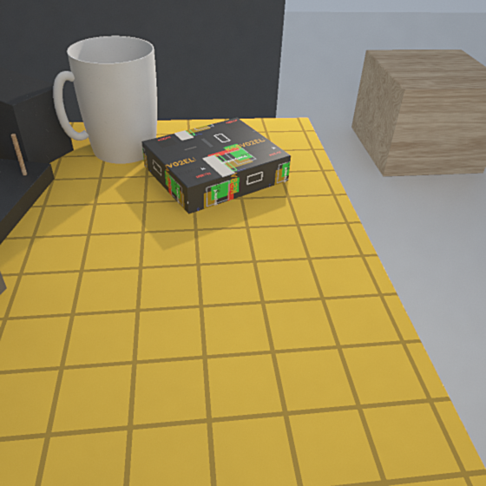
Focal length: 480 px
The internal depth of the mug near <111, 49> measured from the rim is 4.9 inches.
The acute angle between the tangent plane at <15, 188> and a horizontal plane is 0 deg.
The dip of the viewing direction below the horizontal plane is 39 deg.
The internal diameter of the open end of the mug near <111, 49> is 3.8 inches.
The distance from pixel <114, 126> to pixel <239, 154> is 6.0 inches.
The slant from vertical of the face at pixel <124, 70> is 0 deg.
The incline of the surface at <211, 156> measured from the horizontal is 0 deg.
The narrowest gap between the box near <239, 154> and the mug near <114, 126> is 0.5 inches.
